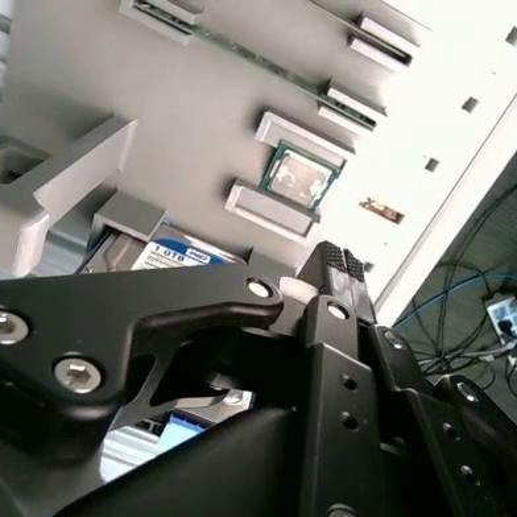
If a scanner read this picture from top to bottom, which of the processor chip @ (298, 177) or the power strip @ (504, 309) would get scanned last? the power strip
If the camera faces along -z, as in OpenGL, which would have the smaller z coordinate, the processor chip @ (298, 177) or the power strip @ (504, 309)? the power strip
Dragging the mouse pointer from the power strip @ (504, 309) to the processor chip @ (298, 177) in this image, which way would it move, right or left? left
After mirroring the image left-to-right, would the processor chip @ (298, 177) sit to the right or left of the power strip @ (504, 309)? right
